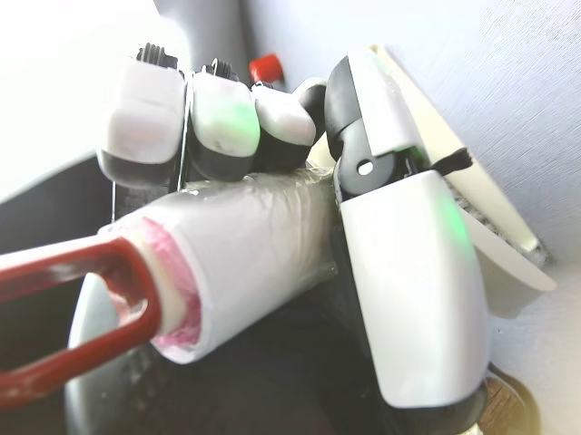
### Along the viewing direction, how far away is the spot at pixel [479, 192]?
7.1 in

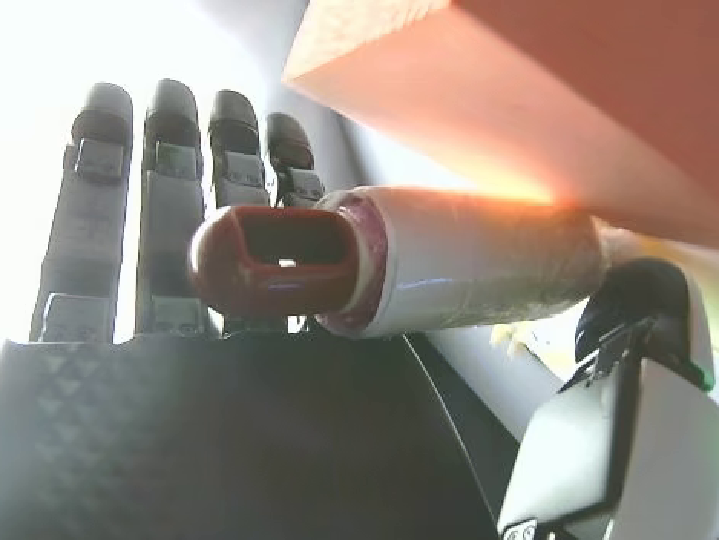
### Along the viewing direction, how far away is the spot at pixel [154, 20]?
18.3 in

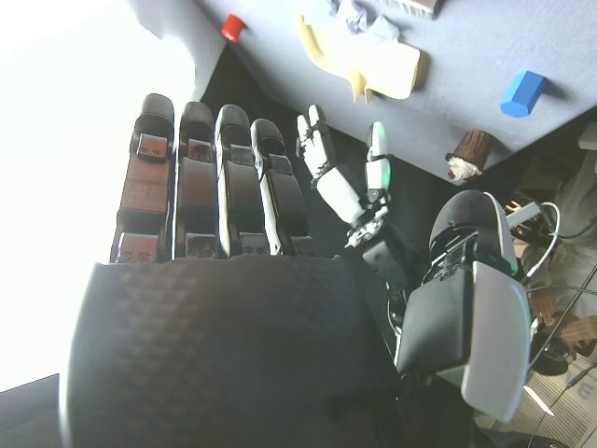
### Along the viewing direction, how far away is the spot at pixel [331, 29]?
15.8 in

